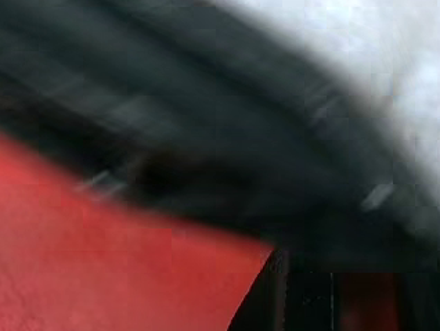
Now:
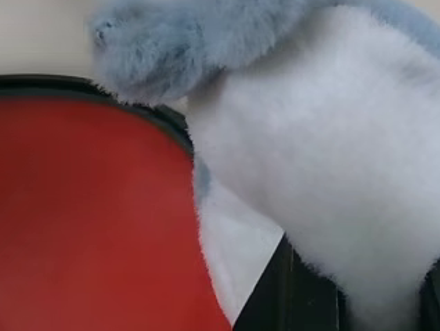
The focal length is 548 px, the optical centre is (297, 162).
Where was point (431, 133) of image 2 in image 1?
moved
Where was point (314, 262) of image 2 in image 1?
moved
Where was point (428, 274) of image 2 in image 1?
on the gripper
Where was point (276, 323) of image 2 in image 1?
on the gripper
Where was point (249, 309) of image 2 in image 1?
on the gripper
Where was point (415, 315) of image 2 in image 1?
on the gripper
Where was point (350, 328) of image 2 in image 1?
on the gripper
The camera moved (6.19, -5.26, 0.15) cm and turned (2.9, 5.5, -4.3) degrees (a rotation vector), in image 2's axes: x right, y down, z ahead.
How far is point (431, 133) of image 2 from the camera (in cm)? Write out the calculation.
Same point in image 1: it moved, so can't triangulate
Depth by eye ≈ 6.8 cm
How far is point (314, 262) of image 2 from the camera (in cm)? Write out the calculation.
Same point in image 1: it moved, so can't triangulate
Depth by eye ≈ 6.7 cm
